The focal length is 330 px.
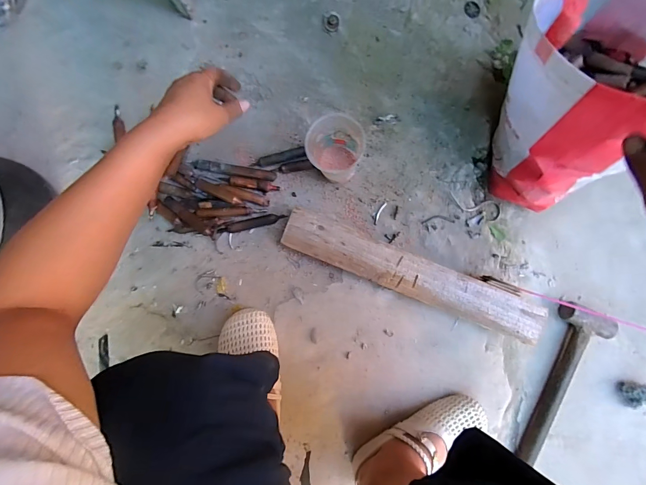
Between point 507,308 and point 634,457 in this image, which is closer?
point 507,308

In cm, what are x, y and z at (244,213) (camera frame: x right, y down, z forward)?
(-14.4, -5.3, 60.1)

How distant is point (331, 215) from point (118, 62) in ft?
1.57

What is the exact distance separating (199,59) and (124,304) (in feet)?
1.55

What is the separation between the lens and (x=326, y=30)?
599 mm

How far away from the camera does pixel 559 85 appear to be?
381mm

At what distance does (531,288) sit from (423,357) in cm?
26.0

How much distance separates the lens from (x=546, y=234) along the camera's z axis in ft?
2.10

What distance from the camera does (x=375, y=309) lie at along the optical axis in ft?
1.96

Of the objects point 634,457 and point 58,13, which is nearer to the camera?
point 58,13

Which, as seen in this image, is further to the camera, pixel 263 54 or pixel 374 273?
pixel 263 54

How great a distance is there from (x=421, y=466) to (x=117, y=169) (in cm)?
57.3

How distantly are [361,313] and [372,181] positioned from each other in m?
0.24

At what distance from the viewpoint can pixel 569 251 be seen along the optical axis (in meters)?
0.65

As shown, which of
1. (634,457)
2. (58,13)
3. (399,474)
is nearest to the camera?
(399,474)

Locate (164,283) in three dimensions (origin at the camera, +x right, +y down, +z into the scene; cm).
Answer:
(-29.3, 7.5, 60.5)

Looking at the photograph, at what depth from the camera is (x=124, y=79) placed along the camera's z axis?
60.1 cm

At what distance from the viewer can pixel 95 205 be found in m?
0.28

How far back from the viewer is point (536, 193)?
0.55 meters

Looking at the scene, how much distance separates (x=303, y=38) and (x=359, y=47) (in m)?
0.10

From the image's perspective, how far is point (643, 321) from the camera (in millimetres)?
635

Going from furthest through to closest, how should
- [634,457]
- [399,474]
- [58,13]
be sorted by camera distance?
[634,457] → [58,13] → [399,474]

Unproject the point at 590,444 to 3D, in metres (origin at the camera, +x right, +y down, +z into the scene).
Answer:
(0.535, 0.403, 0.653)
